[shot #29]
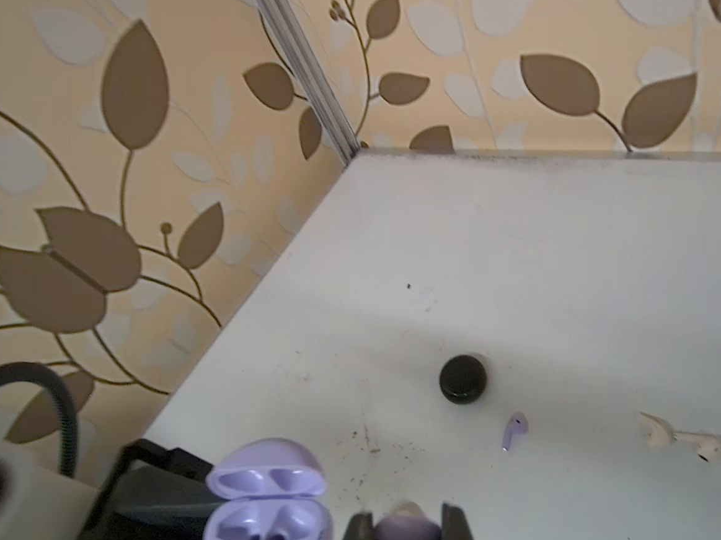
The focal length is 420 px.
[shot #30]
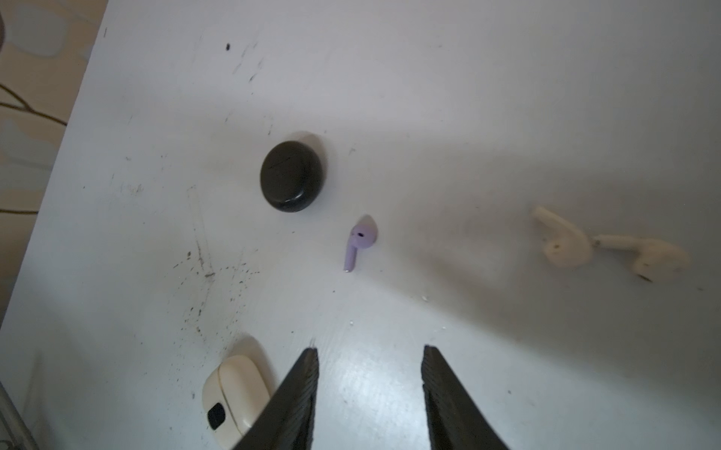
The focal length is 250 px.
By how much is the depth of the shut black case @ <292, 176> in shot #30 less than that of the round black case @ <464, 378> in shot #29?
24.5 cm.
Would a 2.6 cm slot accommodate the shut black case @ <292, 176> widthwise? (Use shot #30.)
No.
